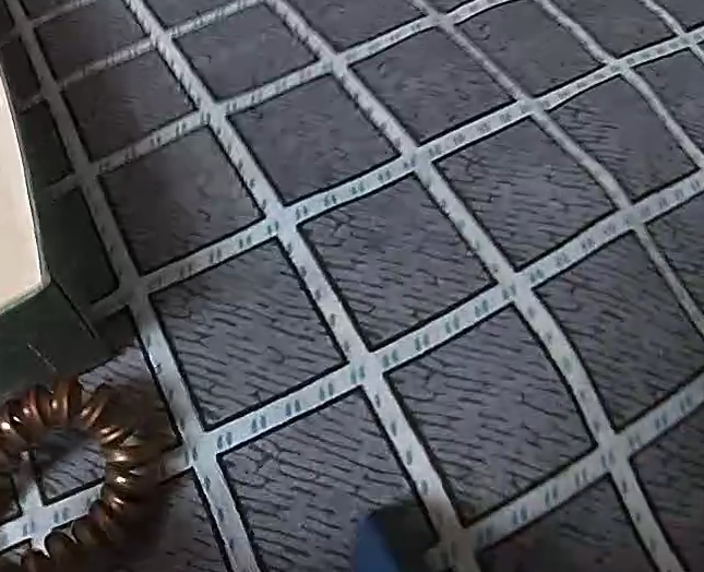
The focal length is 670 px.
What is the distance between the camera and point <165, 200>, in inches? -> around 7 inches
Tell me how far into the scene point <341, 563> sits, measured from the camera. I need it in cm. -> around 12 centimeters
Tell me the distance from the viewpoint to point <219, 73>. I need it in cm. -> around 19 centimeters
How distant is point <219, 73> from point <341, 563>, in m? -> around 0.14 meters
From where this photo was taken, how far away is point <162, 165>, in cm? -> around 17 centimeters
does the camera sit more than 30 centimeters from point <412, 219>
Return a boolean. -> false
